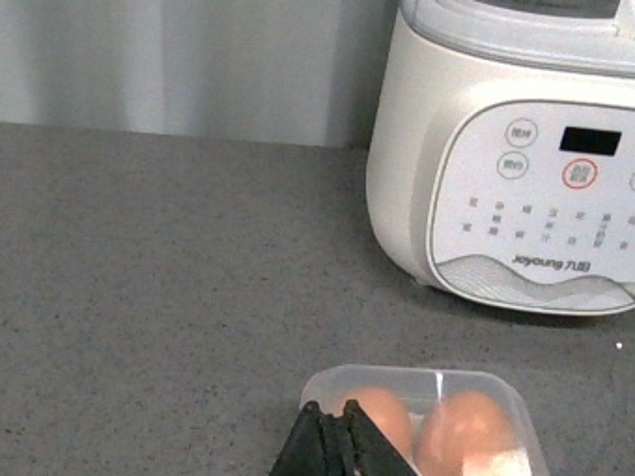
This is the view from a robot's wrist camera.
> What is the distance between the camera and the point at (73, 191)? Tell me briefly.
The depth is 0.590 metres.
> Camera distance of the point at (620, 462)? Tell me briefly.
Approximately 0.388 metres.
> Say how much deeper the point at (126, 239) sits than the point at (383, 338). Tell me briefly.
The point at (126, 239) sits 0.072 metres further back.
